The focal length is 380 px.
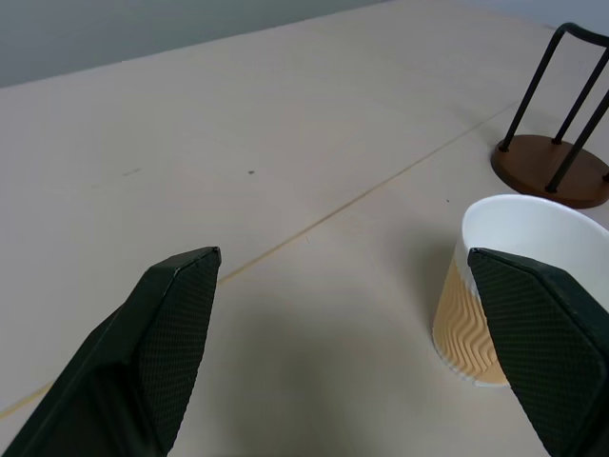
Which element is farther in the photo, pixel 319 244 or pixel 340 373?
pixel 319 244

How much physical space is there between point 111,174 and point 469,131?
0.354 meters

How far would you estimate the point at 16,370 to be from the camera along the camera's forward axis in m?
0.204

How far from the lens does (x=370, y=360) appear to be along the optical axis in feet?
0.704

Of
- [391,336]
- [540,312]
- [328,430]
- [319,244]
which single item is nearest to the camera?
[540,312]

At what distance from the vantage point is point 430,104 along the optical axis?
432 mm

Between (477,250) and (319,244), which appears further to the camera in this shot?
(319,244)

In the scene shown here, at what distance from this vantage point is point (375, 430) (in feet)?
0.615

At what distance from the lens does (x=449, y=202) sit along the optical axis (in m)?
0.316

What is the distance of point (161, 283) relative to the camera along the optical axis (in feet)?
0.237

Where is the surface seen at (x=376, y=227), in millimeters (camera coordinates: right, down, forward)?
(56, -3, 293)

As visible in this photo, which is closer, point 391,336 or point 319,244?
point 391,336

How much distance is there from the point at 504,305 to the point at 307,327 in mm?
154

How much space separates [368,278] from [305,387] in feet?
0.290

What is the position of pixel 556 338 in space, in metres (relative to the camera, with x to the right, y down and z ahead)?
(0.047, 0.020, 0.068)

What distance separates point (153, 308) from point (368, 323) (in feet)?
0.605

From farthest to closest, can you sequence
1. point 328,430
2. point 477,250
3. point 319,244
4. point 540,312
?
point 319,244 → point 328,430 → point 477,250 → point 540,312

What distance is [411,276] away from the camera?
0.259 metres

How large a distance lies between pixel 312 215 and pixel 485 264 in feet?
0.675

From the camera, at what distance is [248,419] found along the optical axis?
0.183 meters

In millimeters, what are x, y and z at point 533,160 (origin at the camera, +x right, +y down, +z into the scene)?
(213, -65, 344)

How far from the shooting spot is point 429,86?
46.6 cm

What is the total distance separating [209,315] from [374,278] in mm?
178
